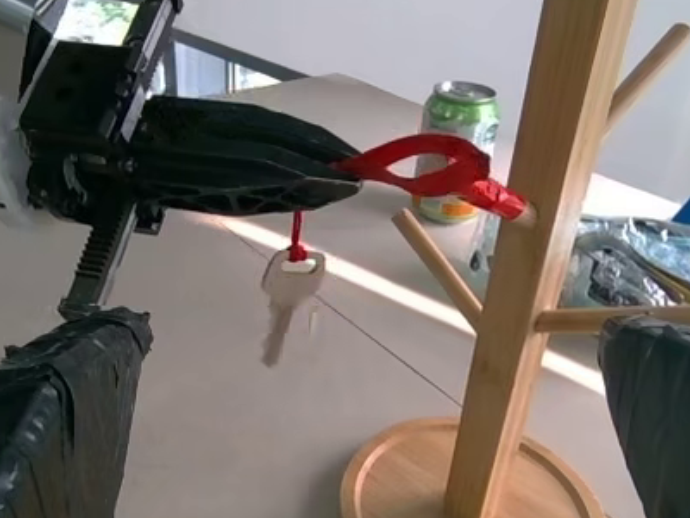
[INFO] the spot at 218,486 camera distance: 33 centimeters.
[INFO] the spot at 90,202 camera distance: 21 centimeters.
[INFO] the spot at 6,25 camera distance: 15 centimeters.
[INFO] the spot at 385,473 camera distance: 32 centimeters.
